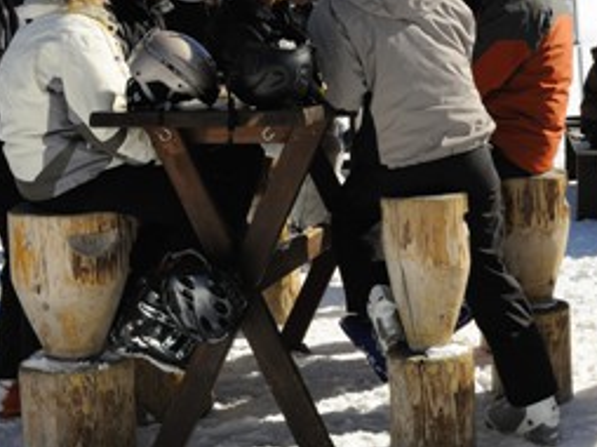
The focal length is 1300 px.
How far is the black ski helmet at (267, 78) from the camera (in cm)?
370.7
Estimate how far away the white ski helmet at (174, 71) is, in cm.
379.3
